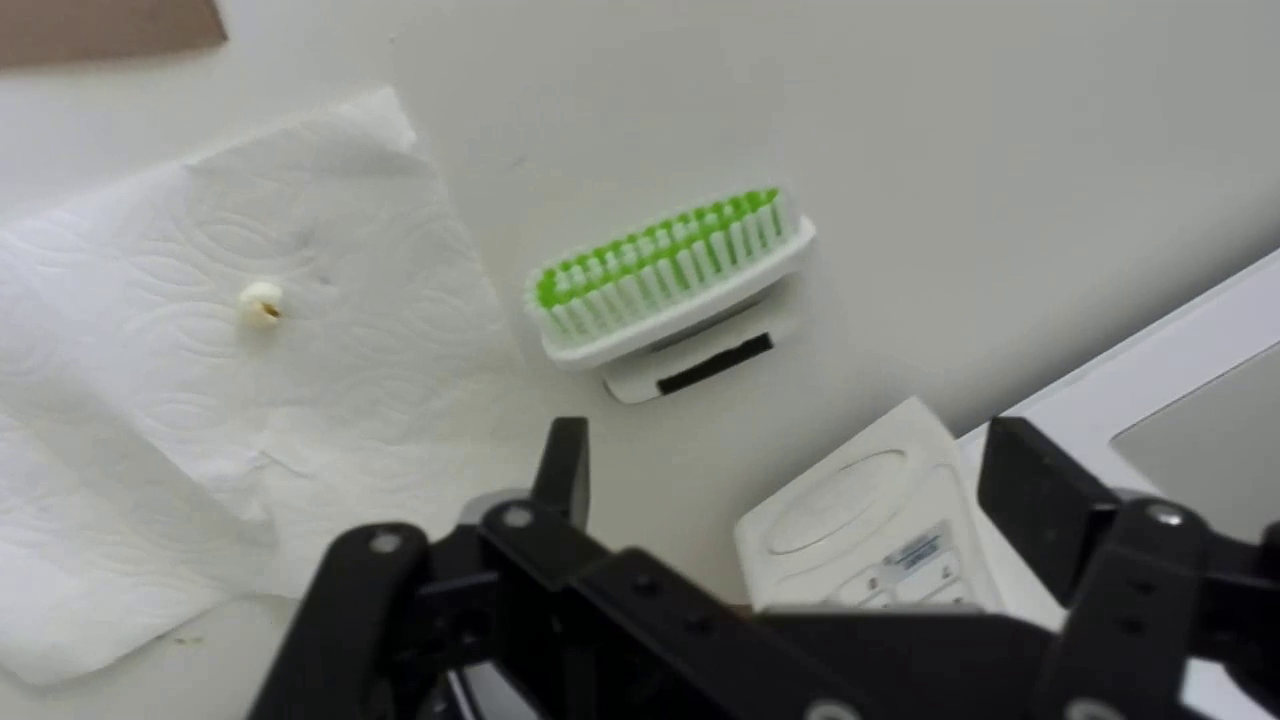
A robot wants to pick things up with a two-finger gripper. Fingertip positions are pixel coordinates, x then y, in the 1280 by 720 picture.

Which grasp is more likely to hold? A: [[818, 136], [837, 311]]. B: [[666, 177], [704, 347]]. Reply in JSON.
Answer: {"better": "B", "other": "slips"}

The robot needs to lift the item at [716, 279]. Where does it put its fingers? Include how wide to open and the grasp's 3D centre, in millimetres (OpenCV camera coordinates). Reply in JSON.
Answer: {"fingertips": [[635, 195], [699, 349]], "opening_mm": 68, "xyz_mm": [9, -33, 282]}

